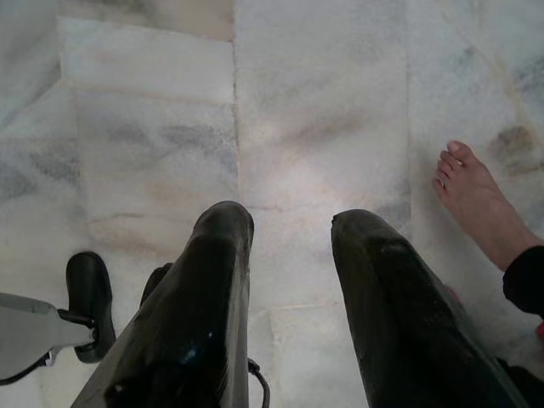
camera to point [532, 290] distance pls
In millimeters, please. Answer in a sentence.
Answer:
I'd say 475 mm.
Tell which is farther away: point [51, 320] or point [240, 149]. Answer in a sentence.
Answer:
Point [240, 149] is more distant.
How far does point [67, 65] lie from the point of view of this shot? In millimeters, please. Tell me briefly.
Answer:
Estimated at 647 mm.
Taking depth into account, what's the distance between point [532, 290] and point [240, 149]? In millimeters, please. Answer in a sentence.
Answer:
It's about 513 mm.
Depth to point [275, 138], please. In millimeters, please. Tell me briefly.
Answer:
Approximately 666 mm.
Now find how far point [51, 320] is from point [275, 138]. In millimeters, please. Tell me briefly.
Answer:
About 461 mm apart.
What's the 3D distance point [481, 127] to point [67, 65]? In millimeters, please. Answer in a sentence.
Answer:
I get 815 mm.
